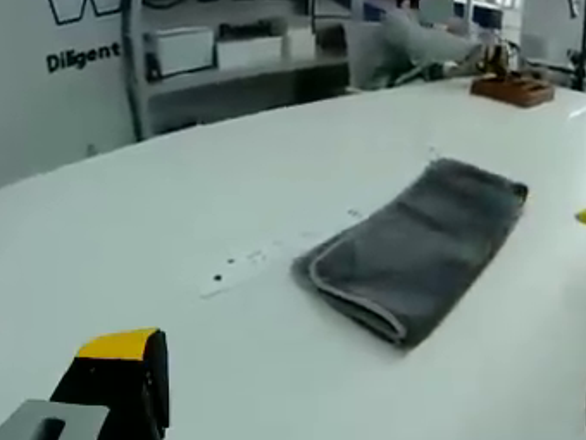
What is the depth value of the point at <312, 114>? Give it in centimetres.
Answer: 99 centimeters
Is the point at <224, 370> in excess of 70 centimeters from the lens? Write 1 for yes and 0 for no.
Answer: 0
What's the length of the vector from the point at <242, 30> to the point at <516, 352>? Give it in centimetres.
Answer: 277 centimeters
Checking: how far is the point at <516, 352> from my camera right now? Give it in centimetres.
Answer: 29 centimeters
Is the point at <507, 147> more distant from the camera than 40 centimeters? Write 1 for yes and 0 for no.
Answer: 1
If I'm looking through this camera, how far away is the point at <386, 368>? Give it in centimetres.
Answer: 31 centimeters
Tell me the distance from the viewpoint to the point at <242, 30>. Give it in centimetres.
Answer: 250 centimeters
